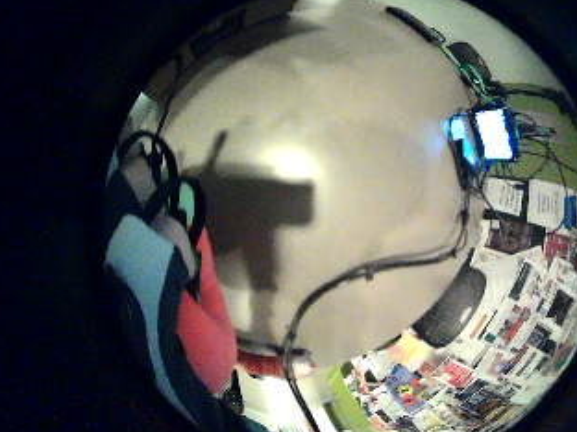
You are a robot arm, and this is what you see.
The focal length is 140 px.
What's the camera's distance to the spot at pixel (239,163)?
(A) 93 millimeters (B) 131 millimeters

A

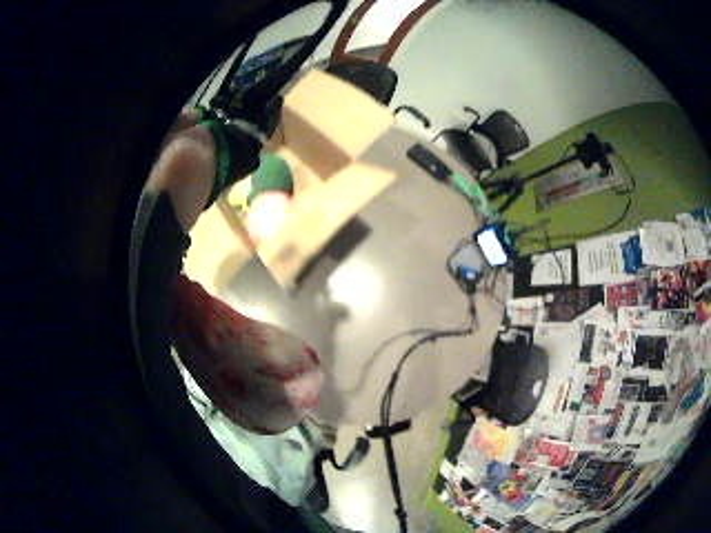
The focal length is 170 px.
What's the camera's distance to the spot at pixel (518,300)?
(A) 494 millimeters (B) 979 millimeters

B

